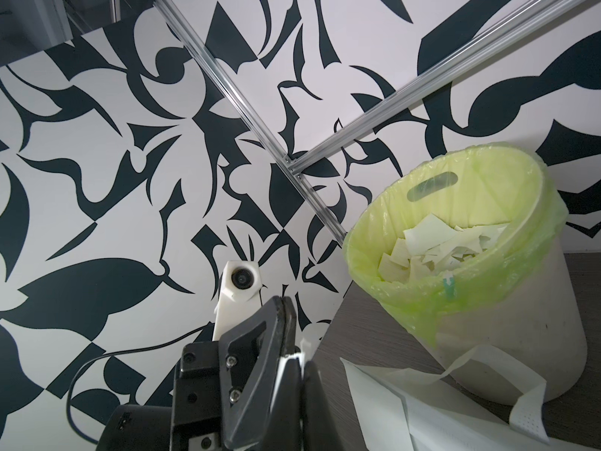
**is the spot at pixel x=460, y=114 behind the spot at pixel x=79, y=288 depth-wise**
no

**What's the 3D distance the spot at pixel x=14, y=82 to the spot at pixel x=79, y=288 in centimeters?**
39.5

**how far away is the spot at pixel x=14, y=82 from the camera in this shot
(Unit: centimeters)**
51.0

